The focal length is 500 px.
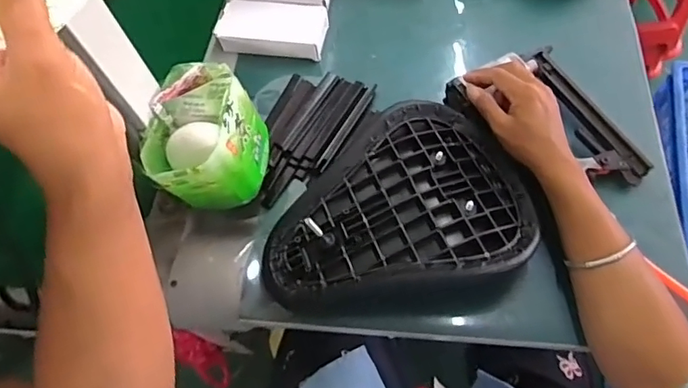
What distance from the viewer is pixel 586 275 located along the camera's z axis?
428 mm

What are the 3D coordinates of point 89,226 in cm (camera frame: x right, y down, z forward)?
(-13.3, 1.6, 28.1)

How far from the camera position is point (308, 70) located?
24.53 inches

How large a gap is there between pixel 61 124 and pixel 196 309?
0.29 metres

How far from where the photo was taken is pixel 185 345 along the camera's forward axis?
748 millimetres

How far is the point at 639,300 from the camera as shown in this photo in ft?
1.33

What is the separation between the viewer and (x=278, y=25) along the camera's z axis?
606mm

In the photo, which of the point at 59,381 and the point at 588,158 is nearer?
the point at 59,381

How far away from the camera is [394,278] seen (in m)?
0.43

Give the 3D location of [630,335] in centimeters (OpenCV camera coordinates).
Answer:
(23.3, 11.4, 39.9)

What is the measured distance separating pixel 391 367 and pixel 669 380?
338 millimetres

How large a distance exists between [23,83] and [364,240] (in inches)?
11.48

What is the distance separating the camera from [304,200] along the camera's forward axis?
0.50 m

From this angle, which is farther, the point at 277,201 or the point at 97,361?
the point at 277,201

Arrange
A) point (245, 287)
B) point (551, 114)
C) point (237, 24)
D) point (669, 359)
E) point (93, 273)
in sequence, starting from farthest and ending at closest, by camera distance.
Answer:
point (237, 24) → point (245, 287) → point (551, 114) → point (669, 359) → point (93, 273)

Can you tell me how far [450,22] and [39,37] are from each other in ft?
2.15

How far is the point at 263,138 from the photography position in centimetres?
49.4

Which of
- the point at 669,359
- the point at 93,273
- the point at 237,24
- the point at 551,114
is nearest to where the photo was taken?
the point at 93,273

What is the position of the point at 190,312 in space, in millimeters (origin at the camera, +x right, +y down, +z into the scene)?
(-141, 108, 498)

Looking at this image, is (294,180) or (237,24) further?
(237,24)

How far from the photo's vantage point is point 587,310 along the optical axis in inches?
16.92

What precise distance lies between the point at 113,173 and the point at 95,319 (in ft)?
0.30

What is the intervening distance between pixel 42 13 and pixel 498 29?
0.64m
